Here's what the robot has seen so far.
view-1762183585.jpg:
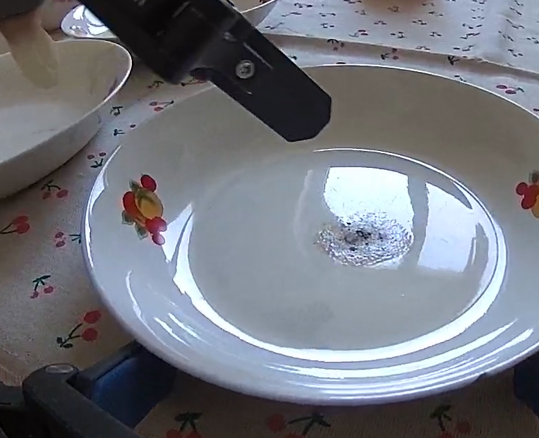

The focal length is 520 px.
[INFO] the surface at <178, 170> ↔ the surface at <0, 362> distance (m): 0.10
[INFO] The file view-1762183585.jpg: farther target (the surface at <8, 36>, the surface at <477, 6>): surface at <477, 6>
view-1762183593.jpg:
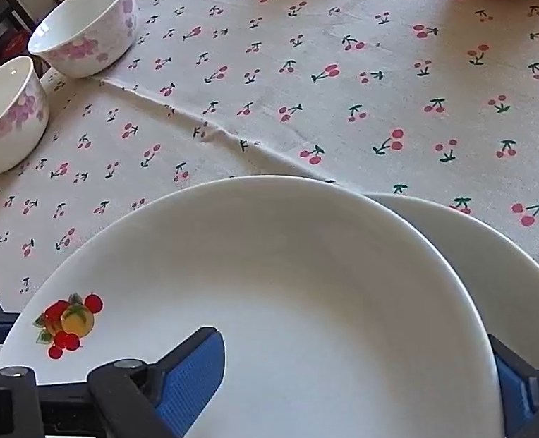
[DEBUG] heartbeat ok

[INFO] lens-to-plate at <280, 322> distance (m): 0.16
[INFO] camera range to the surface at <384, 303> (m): 0.14
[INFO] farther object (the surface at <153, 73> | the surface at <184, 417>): surface at <153, 73>
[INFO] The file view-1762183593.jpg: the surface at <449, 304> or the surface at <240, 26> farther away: surface at <240, 26>
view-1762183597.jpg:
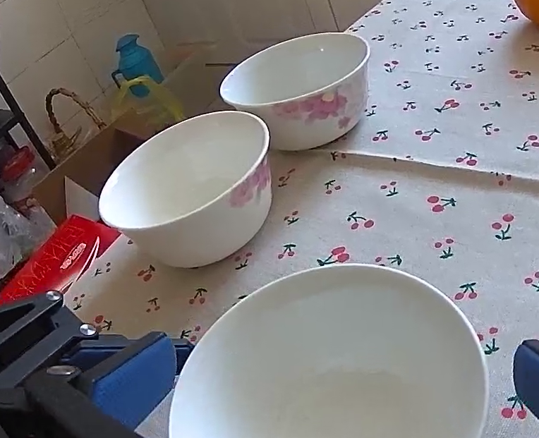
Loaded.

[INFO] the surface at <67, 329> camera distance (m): 0.21
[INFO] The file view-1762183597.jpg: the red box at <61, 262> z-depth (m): 0.66
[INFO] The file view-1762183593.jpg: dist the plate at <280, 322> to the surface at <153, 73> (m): 0.29
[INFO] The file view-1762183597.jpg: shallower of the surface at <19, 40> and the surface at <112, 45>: surface at <19, 40>
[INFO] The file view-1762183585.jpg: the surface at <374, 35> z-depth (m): 0.37
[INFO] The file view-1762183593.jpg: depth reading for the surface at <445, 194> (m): 0.23
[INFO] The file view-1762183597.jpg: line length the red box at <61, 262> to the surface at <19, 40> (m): 1.25
